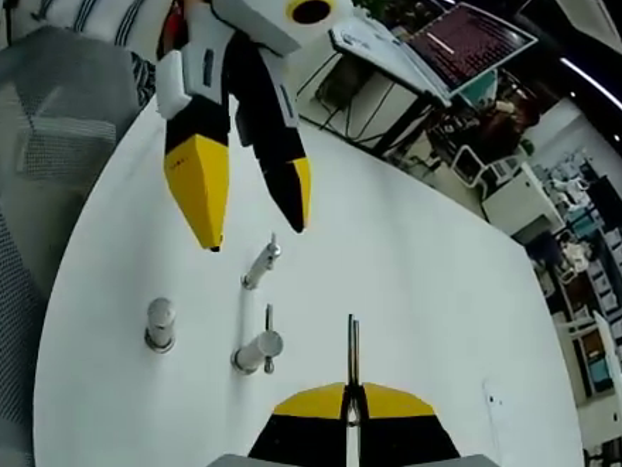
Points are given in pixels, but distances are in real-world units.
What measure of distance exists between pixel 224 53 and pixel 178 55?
3.5cm

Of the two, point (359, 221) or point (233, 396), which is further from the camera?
point (359, 221)

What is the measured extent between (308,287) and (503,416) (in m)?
0.411

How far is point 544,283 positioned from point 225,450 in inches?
168.62

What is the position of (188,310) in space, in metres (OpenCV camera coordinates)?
(-0.109, 0.066, 0.244)

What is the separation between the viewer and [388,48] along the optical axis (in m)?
0.582

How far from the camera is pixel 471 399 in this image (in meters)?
0.348

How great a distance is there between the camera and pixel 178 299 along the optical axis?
245 mm

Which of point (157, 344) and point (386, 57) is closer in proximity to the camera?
point (157, 344)

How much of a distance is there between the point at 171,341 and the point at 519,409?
587mm

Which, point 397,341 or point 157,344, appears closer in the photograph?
point 157,344

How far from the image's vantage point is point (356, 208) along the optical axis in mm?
458

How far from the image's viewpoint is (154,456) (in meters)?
0.156

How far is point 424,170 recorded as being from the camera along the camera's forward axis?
2421 mm

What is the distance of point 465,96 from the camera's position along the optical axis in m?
1.499

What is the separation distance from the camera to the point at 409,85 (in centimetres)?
47.9

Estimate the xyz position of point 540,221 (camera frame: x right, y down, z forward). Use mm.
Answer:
(2748, -196, 2851)

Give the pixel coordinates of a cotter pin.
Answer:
(351,353)

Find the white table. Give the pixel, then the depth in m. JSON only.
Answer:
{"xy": [431, 261], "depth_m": 0.491}
